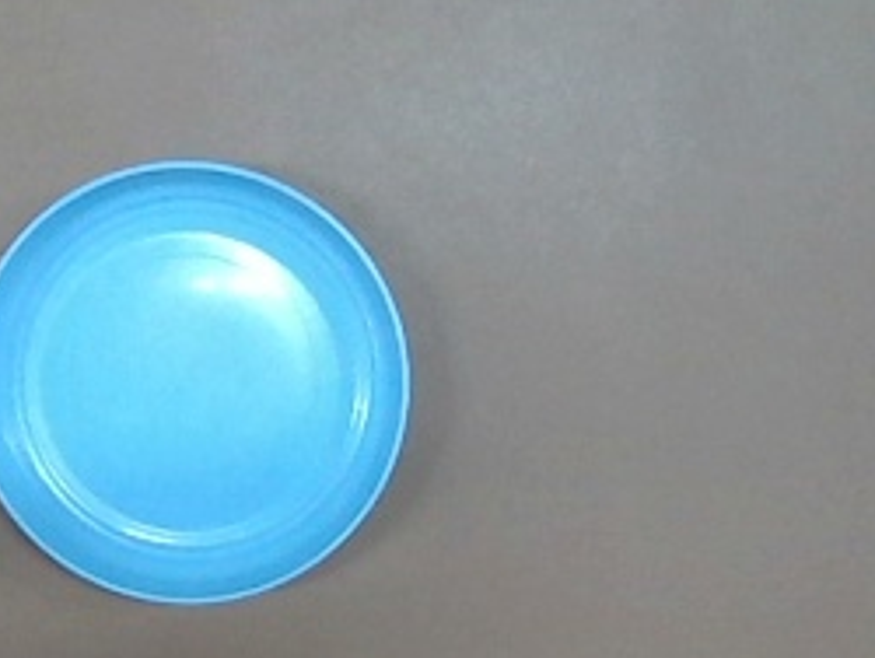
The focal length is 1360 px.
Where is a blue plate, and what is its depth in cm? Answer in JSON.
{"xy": [187, 358], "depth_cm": 61.7}
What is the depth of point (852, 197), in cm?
60.5
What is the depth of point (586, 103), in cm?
60.2
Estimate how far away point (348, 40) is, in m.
0.601
